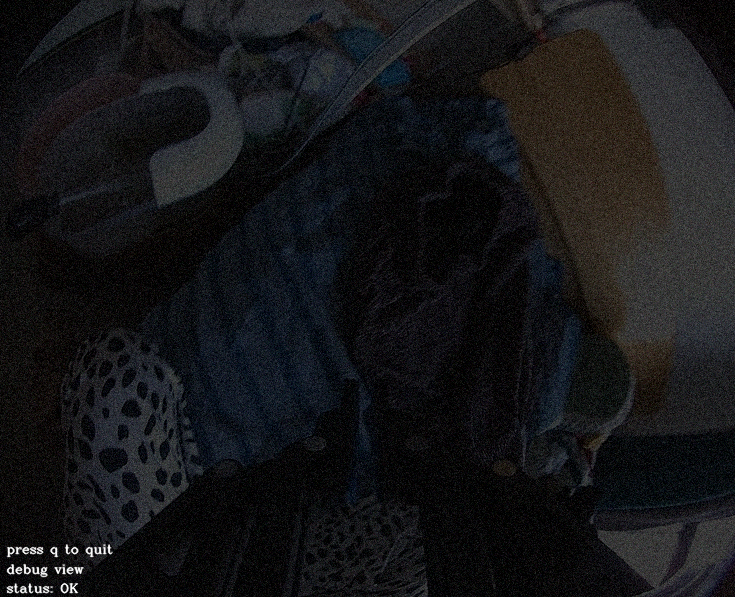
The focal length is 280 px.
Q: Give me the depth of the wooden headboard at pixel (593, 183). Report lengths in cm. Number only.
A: 45.4
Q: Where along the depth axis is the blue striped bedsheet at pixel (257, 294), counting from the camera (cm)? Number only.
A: 28.0
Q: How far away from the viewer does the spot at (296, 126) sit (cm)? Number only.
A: 41.4
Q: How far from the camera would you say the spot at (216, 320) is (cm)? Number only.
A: 25.8
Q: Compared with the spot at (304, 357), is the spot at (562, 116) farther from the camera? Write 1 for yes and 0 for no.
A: 1
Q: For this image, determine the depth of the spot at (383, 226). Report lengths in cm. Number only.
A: 33.6
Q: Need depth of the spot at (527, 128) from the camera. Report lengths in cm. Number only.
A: 45.2
